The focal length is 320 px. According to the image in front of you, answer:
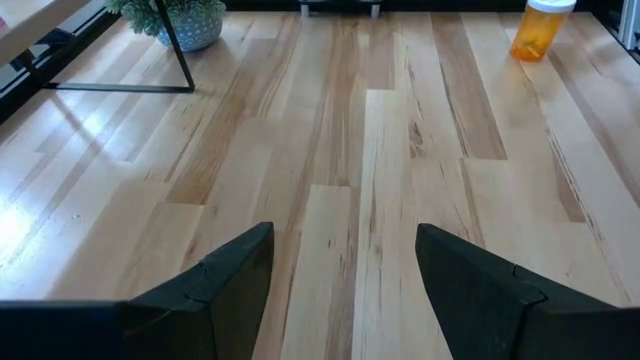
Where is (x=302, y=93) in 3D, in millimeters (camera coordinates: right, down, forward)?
(-23, -105, 379)

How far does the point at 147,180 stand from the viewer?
0.30 meters

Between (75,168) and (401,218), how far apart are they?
1.044 feet

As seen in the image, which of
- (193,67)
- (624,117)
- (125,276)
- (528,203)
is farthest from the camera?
(193,67)

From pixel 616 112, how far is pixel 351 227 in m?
0.31

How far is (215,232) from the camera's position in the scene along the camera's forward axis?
266mm

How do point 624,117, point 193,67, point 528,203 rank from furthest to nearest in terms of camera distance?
point 193,67
point 624,117
point 528,203

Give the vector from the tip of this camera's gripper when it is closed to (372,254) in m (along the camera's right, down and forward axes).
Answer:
(0.028, 0.035, 0.138)

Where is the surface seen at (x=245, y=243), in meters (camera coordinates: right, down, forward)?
(-0.020, 0.016, 0.086)

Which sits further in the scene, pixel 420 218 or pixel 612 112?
pixel 612 112

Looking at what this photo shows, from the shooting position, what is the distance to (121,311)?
1.40 inches

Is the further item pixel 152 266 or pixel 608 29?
pixel 608 29

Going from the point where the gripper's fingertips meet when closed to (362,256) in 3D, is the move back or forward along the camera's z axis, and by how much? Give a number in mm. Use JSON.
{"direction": "forward", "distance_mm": 137}

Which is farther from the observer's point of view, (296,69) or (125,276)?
(296,69)

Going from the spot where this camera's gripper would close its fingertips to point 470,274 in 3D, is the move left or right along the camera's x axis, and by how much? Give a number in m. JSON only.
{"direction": "right", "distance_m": 0.024}

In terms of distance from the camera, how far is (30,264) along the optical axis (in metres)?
0.26

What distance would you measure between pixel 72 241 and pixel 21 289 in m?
0.04

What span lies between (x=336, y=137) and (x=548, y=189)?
7.68 inches

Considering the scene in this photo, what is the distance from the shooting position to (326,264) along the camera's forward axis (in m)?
0.24

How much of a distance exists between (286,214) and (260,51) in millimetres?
274

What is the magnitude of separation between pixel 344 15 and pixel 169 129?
0.32 m

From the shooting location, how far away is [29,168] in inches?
12.68

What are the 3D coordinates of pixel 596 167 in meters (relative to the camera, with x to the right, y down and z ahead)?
(0.247, -0.014, 0.288)

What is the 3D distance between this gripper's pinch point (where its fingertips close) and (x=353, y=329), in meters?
0.13

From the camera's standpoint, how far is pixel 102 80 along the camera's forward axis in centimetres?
41.9

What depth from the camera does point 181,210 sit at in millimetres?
282

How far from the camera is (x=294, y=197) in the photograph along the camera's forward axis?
284mm
